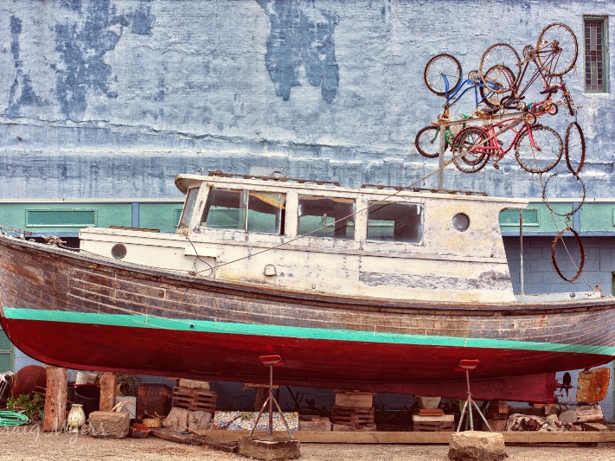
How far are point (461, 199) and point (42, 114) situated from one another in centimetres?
674

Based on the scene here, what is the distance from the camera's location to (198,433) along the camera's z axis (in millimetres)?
11144

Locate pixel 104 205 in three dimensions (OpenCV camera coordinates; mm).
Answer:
(-3104, -383, 13585)

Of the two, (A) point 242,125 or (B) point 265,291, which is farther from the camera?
(A) point 242,125

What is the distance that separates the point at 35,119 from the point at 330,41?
16.0 ft

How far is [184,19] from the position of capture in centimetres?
1437

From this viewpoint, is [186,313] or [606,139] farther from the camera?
[606,139]

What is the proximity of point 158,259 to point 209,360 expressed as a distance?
1431 mm

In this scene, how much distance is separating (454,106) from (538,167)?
166 cm

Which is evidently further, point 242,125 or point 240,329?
point 242,125

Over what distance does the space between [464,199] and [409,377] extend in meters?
2.49

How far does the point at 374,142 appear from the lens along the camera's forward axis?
47.2 feet

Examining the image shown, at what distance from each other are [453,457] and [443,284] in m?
2.43

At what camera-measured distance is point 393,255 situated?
38.1ft

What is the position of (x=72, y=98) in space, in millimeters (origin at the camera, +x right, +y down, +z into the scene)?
(-3739, -2103, 14129)

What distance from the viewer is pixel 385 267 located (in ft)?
38.0

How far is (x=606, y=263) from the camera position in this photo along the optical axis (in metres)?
14.2

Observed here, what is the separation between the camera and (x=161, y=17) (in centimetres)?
1435

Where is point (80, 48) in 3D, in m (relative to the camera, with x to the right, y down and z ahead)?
(-3.63, -2.92, 14.25)

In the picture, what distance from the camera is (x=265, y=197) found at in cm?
1156

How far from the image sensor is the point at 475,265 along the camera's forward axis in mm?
11842
